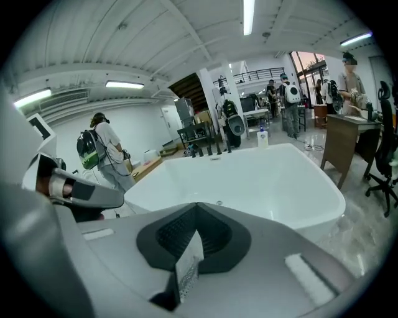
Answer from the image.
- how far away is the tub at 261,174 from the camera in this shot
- Its depth is about 0.73 m.
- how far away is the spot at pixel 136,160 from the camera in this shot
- Its depth is about 2.99 m.
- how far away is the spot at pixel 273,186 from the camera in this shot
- Its depth is about 0.69 m.
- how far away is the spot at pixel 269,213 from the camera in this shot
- Its depth is about 0.61 m.
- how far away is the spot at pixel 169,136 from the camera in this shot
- Its depth is about 4.58 m.
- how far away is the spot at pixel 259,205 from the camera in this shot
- Its depth is about 0.71 m.
